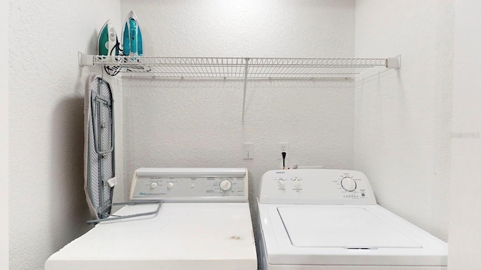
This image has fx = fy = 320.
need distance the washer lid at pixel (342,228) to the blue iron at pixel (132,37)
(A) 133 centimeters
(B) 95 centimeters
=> (A)
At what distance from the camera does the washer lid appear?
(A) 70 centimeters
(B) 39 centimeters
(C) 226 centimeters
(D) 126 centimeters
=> (D)
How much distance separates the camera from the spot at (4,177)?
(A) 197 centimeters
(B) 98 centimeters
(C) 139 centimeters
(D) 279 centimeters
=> (B)
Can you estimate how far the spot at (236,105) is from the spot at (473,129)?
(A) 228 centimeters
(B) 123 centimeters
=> (B)
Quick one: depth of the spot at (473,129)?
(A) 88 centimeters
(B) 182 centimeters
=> (A)
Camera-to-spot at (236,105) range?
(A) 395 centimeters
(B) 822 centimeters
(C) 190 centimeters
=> (C)
